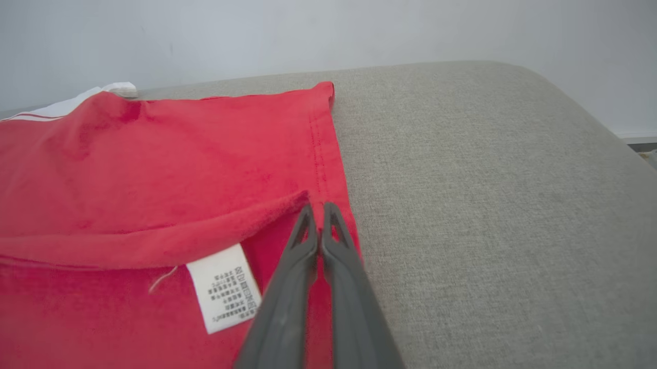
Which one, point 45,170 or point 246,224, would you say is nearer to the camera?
point 246,224

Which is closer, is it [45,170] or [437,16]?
[45,170]

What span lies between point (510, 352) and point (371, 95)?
19.9cm

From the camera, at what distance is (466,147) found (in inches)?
6.98

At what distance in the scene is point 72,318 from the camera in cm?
11.1

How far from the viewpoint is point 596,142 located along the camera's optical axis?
7.33 inches

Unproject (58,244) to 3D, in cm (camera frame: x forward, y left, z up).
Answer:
(13.0, 14.5, -3.3)

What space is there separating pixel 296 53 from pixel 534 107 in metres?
0.364

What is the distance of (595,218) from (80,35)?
0.673 m

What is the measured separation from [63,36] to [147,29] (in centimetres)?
14.5

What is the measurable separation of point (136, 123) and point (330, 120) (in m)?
0.154

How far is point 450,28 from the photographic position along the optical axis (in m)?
0.414

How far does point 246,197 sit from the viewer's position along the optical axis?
145 millimetres

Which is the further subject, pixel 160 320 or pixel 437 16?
pixel 437 16

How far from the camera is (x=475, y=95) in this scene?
0.724 feet

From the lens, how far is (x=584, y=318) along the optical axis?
10.8 cm

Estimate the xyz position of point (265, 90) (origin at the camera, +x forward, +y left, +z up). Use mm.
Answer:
(240, 57, 89)

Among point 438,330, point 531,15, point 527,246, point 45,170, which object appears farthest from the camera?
point 531,15

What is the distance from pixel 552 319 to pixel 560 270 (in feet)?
0.091

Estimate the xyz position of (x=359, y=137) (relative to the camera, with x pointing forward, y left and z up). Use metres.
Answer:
(0.186, -0.025, 0.034)

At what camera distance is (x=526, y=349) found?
3.98 inches

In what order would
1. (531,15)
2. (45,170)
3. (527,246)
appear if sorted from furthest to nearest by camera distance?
(531,15) > (45,170) > (527,246)

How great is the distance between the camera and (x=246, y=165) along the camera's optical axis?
162 mm
